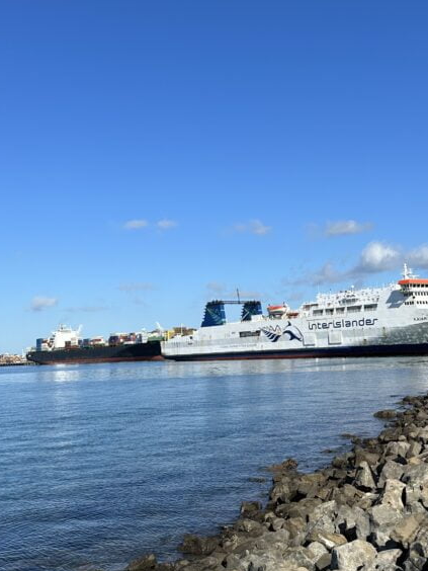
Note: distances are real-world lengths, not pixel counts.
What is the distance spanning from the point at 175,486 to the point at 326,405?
18231mm

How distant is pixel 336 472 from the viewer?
1621 cm

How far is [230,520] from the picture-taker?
13778mm

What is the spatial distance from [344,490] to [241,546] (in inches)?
125

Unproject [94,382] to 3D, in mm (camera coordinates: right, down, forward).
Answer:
(-12034, 9831, 66775)

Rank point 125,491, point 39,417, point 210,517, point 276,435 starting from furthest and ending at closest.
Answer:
1. point 39,417
2. point 276,435
3. point 125,491
4. point 210,517

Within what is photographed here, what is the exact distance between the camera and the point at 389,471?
13482 mm

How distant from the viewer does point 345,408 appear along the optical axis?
3213 centimetres

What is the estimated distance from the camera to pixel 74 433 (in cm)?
2785

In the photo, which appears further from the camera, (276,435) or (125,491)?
(276,435)

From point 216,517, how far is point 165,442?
32.9 feet

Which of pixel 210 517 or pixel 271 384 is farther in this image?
pixel 271 384

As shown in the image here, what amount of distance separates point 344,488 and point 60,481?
8568mm

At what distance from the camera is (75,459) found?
70.9ft

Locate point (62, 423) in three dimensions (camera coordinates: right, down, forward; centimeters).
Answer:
(-728, 667, 3190)

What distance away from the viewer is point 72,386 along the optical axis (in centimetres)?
6236

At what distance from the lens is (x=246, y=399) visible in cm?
3918

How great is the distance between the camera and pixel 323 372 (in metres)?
59.1

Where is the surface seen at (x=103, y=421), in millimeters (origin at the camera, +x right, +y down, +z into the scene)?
(-5260, 6544, 31680)

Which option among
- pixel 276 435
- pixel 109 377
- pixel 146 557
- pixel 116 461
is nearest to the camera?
pixel 146 557

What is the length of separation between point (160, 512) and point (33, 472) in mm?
6958

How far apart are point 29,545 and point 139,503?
3140 mm

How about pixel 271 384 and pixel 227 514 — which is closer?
pixel 227 514
